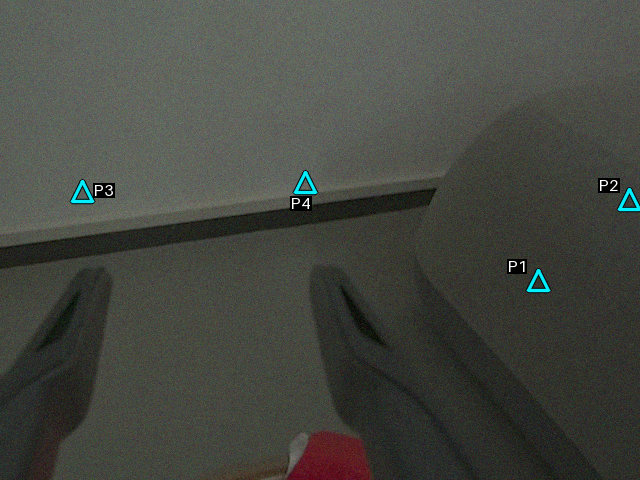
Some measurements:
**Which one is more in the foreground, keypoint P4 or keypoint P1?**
The nearer one is keypoint P1.

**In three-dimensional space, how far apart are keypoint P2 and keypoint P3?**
Roughly 57.6 cm in a straight line.

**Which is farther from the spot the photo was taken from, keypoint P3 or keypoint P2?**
I'd go with keypoint P3.

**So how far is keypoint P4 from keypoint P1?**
The distance is about 37.8 cm.

